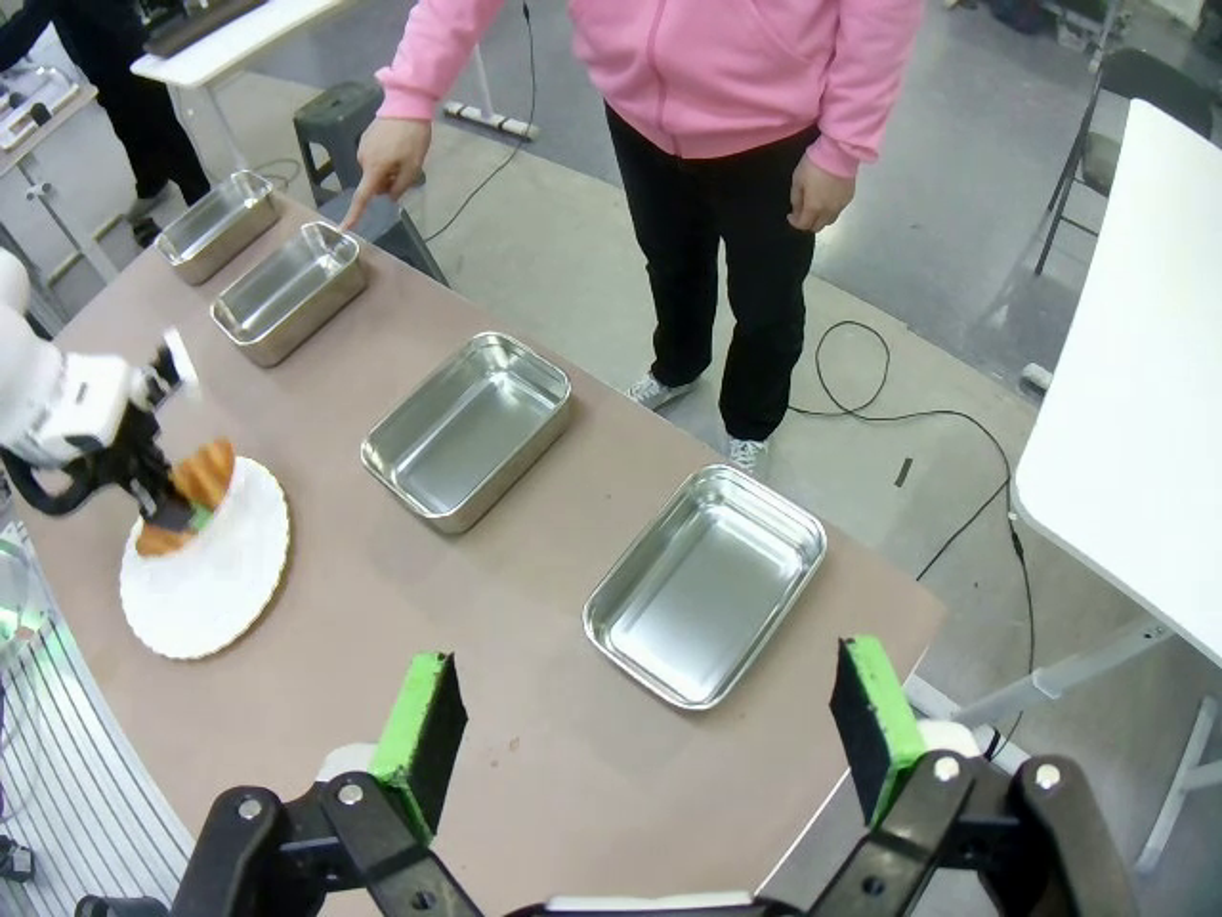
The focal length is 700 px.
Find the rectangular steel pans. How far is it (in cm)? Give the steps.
Pixel: (703, 583)
Endpoints: (635, 679), (774, 492)
Size in the image = √((774 - 635)² + (679 - 492)²) = 233 px
Real size ≈ 19.0 cm
Distance = focal length × real size / size in the image = 700 × 19.0 / 233 = 57.1 cm
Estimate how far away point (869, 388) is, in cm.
162.0
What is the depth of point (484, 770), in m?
0.515
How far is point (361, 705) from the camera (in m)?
0.559
